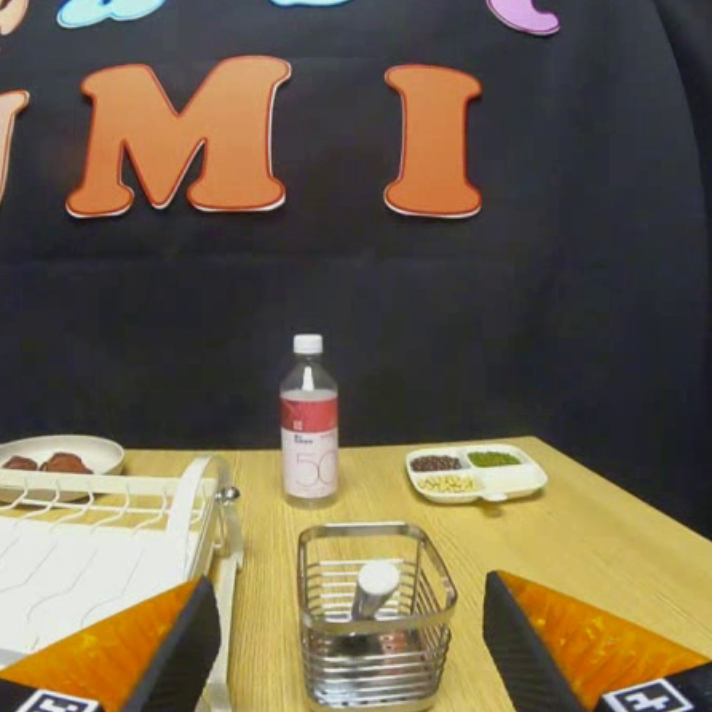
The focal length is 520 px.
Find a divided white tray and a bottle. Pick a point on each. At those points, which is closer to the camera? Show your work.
Divided white tray: pixel (476, 471), depth ≈ 54.1 cm
Bottle: pixel (310, 419), depth ≈ 47.9 cm
Comparison: 47.9 < 54.1
Closer to the camera: bottle
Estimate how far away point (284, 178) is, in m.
0.705
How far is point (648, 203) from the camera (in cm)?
69.6
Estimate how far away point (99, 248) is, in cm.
71.1
